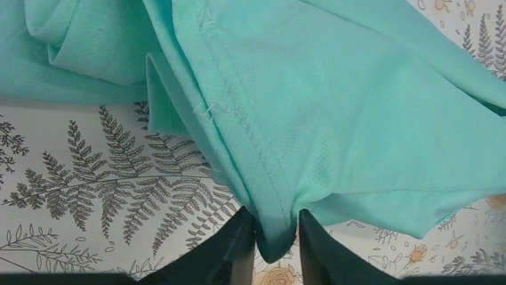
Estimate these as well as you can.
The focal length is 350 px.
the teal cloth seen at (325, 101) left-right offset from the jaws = Right: 2.6 cm.
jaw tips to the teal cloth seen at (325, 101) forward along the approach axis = 6.3 cm.
